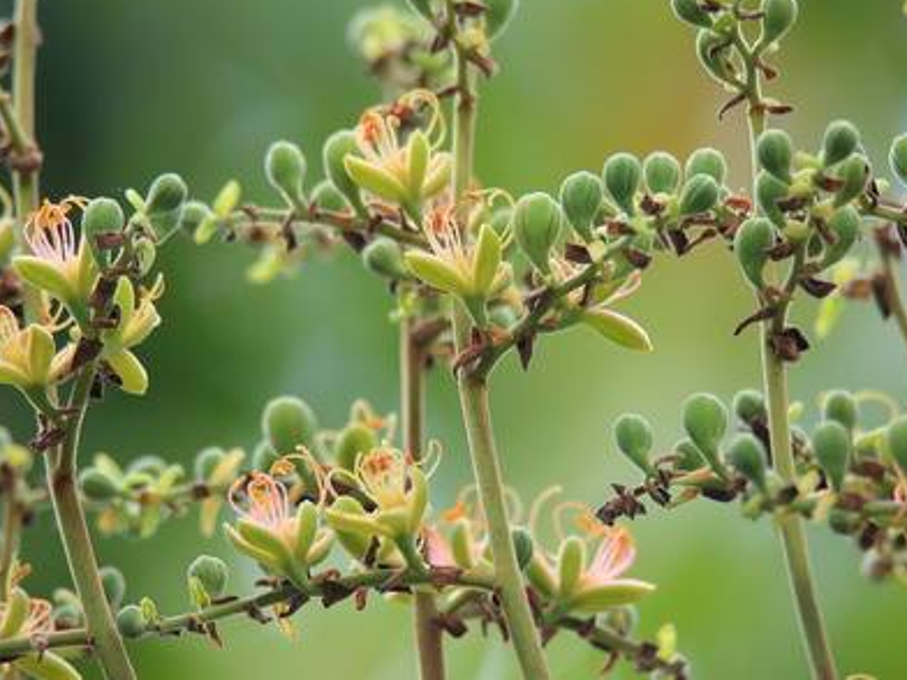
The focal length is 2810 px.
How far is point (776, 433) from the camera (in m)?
0.40
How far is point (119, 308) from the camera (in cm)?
39.9
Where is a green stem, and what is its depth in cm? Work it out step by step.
Location: (417, 447)
Edge pixels: (408, 318), (431, 678)
Size in pixels = √((431 - 408)² + (678 - 318)²) = 361 px
Real size ≈ 5.7 cm
Distance = focal length × real size / size in pixels = 2810 × 5.7 / 361 = 44.4 cm
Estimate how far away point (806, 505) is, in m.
0.38
